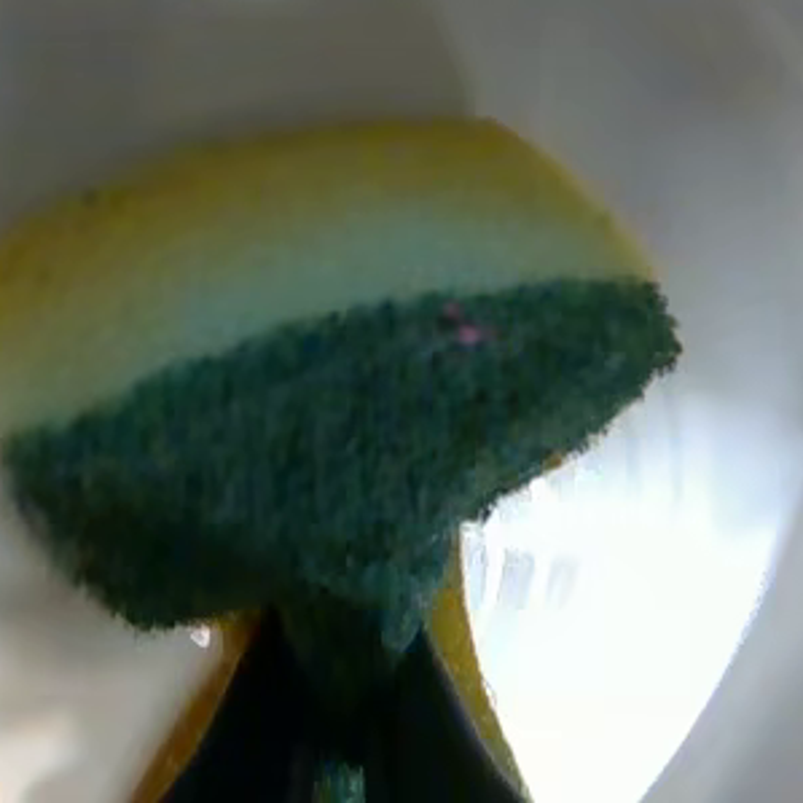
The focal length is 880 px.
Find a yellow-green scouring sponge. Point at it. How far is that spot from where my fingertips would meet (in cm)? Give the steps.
Where the fingertips would meet: at (341, 630), depth ≈ 9.5 cm
Yellow-green scouring sponge: at (323, 414), depth ≈ 7.5 cm
Ahead = object depth - fingertip depth = 7.5 - 9.5 = -2.0 cm
Right of the fingertips ≈ -0.1 cm
Down from the fingertips ≈ -2.6 cm
Distance = sqrt(ahead^2 + right^2 + down^2) = sqrt((-2.0)^2 + (-0.1)^2 + (-2.6)^2) = 3.3 cm
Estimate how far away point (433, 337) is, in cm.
7.8
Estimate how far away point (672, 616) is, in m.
0.12
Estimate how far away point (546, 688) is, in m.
0.12
